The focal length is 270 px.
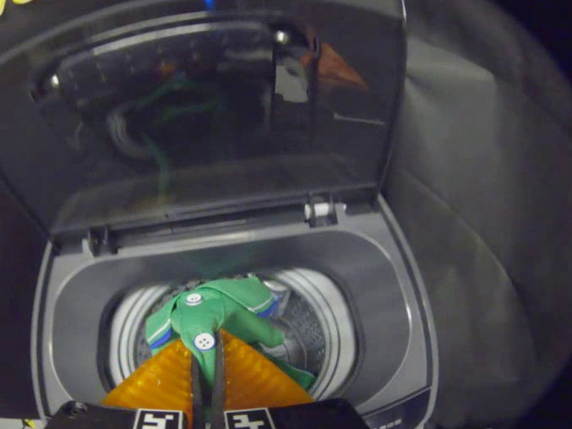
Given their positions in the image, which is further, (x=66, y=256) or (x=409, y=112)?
(x=409, y=112)

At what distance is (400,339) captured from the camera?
18.7cm

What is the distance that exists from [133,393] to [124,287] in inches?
8.06

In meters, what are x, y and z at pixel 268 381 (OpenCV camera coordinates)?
(-0.002, 0.077, 0.091)

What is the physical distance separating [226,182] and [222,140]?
0.045 meters

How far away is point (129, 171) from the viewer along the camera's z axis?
0.200 m

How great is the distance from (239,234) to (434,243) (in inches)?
22.04

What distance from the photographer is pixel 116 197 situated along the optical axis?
0.214 m

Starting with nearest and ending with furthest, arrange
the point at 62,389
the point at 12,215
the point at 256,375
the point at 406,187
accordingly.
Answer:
1. the point at 256,375
2. the point at 62,389
3. the point at 12,215
4. the point at 406,187

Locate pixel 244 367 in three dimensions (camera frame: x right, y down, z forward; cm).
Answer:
(-1.3, 7.6, 10.0)

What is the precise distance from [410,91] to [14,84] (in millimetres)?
632

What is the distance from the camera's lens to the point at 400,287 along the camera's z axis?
201 millimetres

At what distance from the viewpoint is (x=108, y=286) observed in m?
0.224

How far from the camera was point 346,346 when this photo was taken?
22.7cm

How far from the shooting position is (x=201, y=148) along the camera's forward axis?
20.5 centimetres

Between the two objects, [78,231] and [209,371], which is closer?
[209,371]

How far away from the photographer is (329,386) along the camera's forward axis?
203mm
